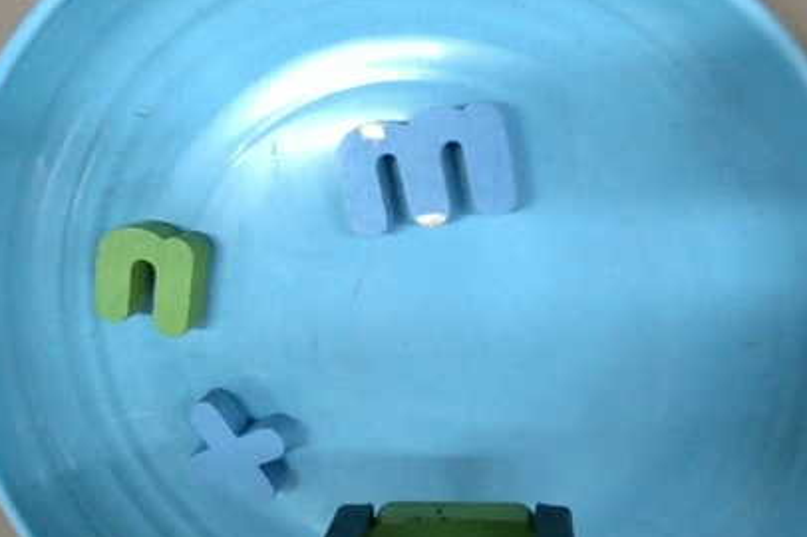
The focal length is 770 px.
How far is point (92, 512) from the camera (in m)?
0.188
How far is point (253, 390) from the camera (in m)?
0.188
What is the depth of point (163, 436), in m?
0.192
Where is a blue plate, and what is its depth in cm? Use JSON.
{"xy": [654, 349], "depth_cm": 17.5}
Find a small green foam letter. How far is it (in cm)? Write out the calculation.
Location: (146, 257)
Edge pixels: (97, 269), (207, 284)
Size in the image = sqrt((207 - 97)**2 + (284 - 269)**2) = 111 px
Physical size ~ 2.5 cm
Depth = focal length * physical size / size in the image = 770 * 2.5 / 111 = 17.3 cm
